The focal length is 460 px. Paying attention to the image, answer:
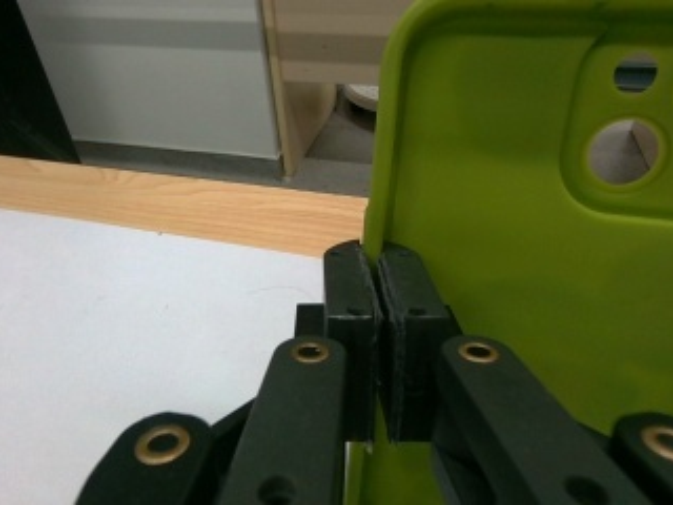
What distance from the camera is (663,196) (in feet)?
0.352

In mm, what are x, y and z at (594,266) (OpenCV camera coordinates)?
(65, 3, 116)

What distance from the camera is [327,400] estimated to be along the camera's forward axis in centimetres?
6.1

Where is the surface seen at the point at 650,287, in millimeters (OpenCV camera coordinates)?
(79, 9, 115)

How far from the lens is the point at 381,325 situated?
0.281ft

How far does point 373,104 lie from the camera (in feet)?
5.620

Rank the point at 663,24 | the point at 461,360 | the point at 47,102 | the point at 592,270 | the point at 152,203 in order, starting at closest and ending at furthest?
1. the point at 461,360
2. the point at 663,24
3. the point at 592,270
4. the point at 152,203
5. the point at 47,102

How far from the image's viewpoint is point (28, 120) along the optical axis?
4.207 feet

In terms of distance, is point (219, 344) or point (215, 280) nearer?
point (219, 344)

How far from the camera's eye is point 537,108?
0.104 m

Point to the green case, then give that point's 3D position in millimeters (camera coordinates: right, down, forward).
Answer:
(558,261), at (56, 2, 117)

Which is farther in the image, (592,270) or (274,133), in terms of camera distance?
(274,133)

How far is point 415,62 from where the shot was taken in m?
0.104

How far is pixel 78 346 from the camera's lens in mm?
227

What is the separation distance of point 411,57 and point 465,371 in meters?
0.072

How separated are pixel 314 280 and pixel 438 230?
5.62 inches

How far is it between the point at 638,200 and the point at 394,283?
65mm

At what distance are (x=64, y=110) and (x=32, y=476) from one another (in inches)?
66.92
